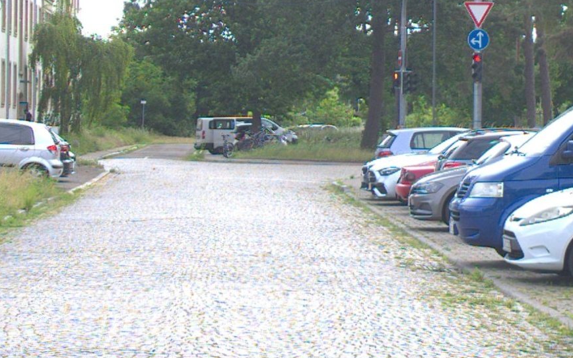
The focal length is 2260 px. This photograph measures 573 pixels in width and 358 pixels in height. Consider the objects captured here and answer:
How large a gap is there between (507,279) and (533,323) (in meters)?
4.72

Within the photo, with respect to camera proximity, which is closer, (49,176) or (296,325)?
(296,325)

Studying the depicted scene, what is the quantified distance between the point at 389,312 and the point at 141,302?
208 cm

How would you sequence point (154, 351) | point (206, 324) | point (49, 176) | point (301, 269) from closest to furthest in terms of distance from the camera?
point (154, 351), point (206, 324), point (301, 269), point (49, 176)

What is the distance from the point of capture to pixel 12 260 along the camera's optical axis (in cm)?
2538

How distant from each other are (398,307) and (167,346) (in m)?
4.30

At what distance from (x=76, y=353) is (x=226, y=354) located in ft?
3.21

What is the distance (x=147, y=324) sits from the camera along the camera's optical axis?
16.7 m

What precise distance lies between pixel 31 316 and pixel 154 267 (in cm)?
564

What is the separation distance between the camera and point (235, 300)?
1917 cm

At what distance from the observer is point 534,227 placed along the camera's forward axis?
76.0 ft

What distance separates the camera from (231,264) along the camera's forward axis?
78.4 ft

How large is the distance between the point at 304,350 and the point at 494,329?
9.87ft

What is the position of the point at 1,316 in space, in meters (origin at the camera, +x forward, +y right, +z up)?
(17.69, -2.23, -1.07)

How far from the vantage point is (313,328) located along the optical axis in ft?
54.8

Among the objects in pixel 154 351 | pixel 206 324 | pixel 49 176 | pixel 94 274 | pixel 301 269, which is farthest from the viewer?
pixel 49 176

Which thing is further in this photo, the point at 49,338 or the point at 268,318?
the point at 268,318

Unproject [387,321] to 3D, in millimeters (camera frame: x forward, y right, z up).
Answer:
(17491, 779, -1092)

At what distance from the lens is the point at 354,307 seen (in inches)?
740

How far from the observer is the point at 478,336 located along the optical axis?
55.1ft

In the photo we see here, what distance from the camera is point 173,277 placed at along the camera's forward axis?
21845mm

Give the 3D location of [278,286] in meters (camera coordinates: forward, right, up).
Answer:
(21.45, -0.08, -1.01)

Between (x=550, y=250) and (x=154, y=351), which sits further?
(x=550, y=250)
